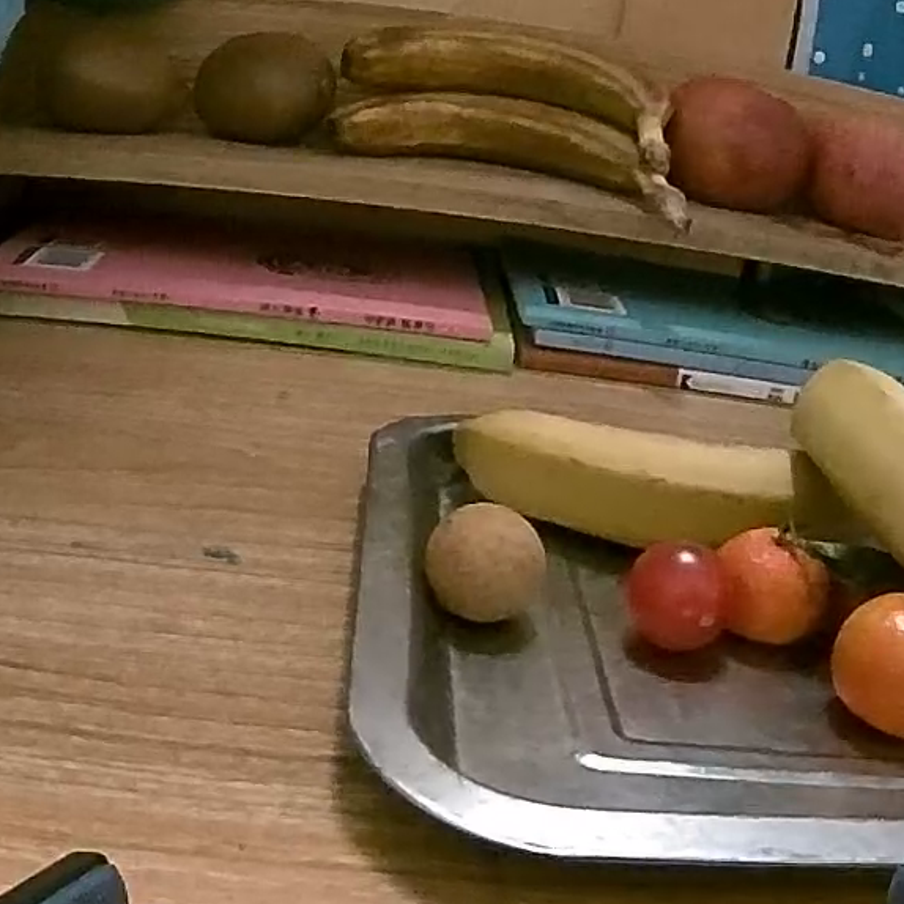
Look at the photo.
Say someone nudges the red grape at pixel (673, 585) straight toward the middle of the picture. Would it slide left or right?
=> left
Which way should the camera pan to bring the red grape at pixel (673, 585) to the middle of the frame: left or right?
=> right
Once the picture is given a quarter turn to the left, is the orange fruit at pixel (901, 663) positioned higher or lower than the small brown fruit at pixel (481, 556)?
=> higher
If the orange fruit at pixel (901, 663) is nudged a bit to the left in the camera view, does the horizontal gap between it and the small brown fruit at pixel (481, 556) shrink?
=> yes
